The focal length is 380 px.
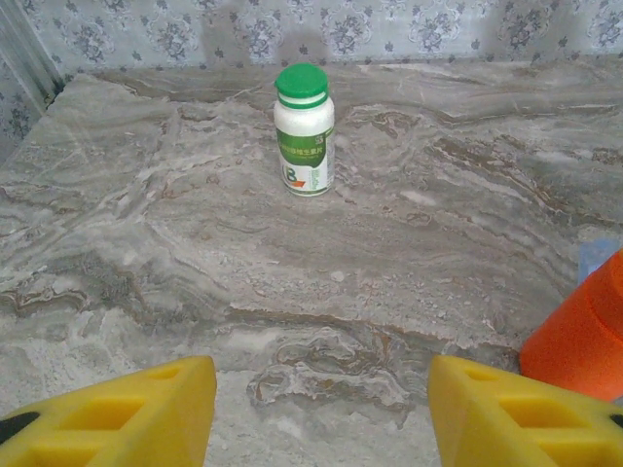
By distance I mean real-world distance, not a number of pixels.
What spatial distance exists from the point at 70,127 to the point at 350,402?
0.442 meters

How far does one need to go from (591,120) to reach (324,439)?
1.434ft

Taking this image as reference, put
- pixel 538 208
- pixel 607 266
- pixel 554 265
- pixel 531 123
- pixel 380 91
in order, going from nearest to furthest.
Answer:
1. pixel 607 266
2. pixel 554 265
3. pixel 538 208
4. pixel 531 123
5. pixel 380 91

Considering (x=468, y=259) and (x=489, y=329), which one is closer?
(x=489, y=329)

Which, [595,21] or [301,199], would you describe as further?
[595,21]

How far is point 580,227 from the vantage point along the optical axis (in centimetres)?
32.7

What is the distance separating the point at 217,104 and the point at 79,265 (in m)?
0.249

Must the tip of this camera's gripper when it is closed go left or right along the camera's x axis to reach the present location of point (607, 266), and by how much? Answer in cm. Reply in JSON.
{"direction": "right", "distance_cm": 14.0}

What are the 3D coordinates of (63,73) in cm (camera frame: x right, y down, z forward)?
(-36.5, -23.3, 54.6)

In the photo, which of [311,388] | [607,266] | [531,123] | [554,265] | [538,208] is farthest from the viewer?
[531,123]

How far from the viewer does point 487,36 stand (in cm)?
50.3

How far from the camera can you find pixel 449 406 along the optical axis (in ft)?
0.260

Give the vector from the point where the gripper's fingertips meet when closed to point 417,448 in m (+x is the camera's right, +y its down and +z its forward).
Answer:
(0.059, 0.093, 0.133)

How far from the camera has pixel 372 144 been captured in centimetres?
40.7

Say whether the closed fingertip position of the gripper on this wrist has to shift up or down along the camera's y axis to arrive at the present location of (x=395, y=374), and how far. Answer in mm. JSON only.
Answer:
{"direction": "down", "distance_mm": 58}

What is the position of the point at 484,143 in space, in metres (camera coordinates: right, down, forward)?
(0.178, -0.096, 0.402)

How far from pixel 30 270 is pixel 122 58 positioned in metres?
0.350

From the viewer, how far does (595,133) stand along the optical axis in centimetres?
40.5

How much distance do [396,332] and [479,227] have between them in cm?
12.8

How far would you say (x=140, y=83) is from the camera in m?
0.508

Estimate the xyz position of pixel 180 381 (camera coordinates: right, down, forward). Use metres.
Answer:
(-0.027, 0.029, 0.075)

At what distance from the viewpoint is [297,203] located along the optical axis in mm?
357

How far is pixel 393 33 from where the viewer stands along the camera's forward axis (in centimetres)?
50.2

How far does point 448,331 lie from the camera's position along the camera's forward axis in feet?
0.892

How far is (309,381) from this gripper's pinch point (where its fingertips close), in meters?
0.173

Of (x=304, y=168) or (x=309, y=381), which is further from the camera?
(x=304, y=168)

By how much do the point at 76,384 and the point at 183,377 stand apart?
0.778 feet
